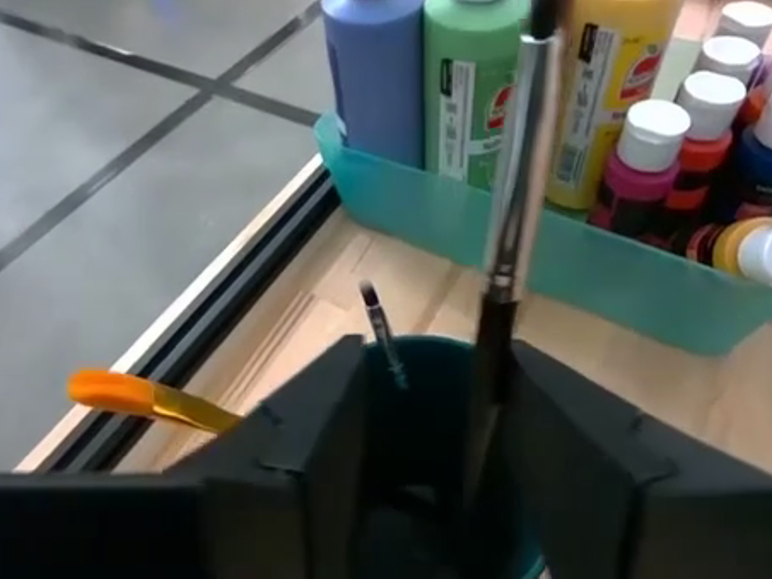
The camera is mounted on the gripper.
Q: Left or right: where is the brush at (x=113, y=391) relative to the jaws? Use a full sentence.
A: To bring the tool in line with the brush at (x=113, y=391), nudge it left.
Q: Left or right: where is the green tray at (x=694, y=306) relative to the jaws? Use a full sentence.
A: To bring the tool in line with the green tray at (x=694, y=306), nudge it right.
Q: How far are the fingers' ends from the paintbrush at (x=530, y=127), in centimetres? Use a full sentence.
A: The straight-line distance between the gripper tips and the paintbrush at (x=530, y=127) is 5.4 centimetres.
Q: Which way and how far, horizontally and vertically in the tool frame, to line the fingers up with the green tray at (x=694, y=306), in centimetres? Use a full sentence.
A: Aligning the claw with the green tray at (x=694, y=306) in the tool frame takes 13.3 centimetres to the right and 4.5 centimetres down.
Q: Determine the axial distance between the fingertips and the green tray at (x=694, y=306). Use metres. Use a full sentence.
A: Projected onto the approach axis, the distance from the fingertips to the green tray at (x=694, y=306) comes to 0.138 metres.
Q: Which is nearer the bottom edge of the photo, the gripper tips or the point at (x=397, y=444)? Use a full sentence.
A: The point at (x=397, y=444) is nearer the bottom of the photo than the gripper tips.
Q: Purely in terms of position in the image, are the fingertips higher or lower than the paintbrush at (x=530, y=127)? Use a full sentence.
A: In the image, the fingertips appear lower than the paintbrush at (x=530, y=127).
